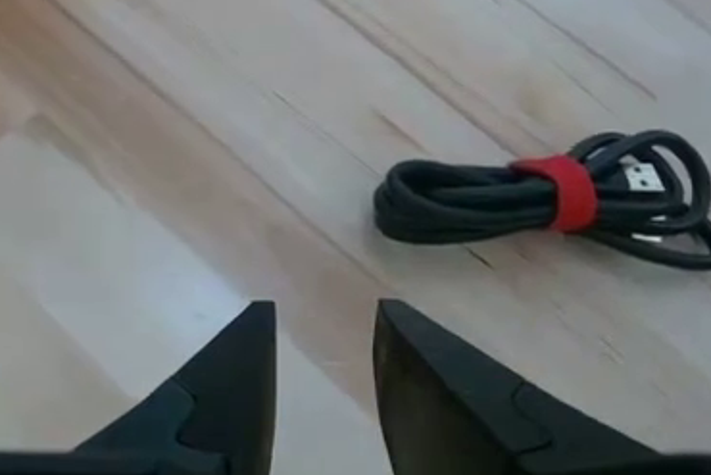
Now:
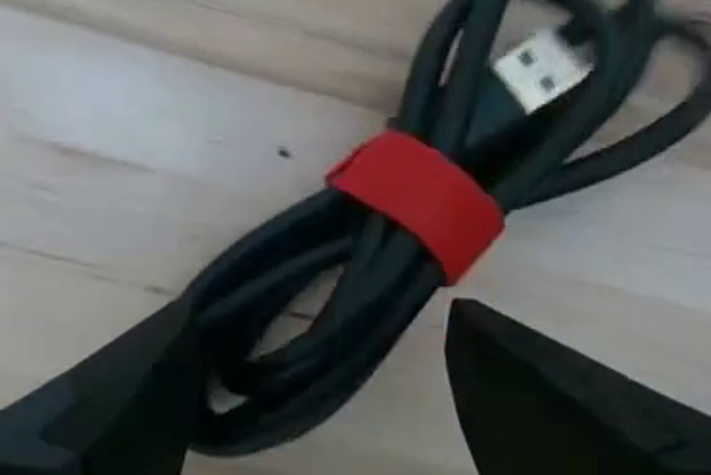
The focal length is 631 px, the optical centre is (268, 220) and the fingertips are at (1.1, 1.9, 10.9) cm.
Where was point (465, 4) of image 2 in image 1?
[611, 139]
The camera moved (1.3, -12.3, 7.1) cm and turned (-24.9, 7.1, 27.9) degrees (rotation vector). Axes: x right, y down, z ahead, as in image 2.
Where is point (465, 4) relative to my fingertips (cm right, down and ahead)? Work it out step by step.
Match in image 1: (611, 139)
Lens distortion: small
Without the rotation = (611, 139) rotated by (24.9, -7.1, -27.9) degrees = (420, -324)
Disparity in y = -324 − 4 = -328 px
Pixels from centre = -324 − 220 = -544 px
Depth = (focal length × move down − pixels from centre × move ahead) / disparity = (631 × (-12.3) − (-544) × 7.1) / (-328) = (-7761.3 − (-3862.4)) / (-328) = -3898.9 / (-328) = 11.9 cm
Right of the camera = (x − centre x) × depth / focal length = (465 − 268) × 11.9 / 631 = 3.7 cm
Down from the camera = (y − centre y) × depth / focal length = (4 − 220) × 11.9 / 631 = -4.1 cm
From the fingertips = (right, down, depth) − fingertips = (3.7, -4.1, 11.9) − (1.1, 1.9, 10.9) = (2.6, -6.0, 1.0) cm
If I closed now, would that point be between the fingertips? no
